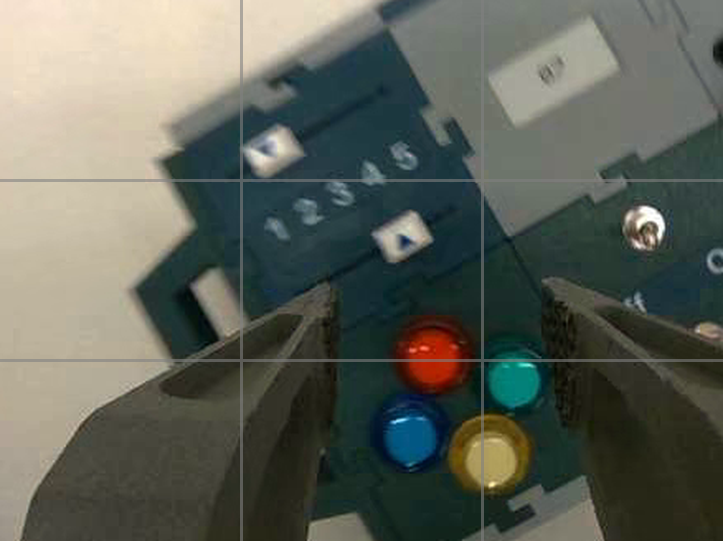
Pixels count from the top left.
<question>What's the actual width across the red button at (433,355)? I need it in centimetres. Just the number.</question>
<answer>3.0</answer>
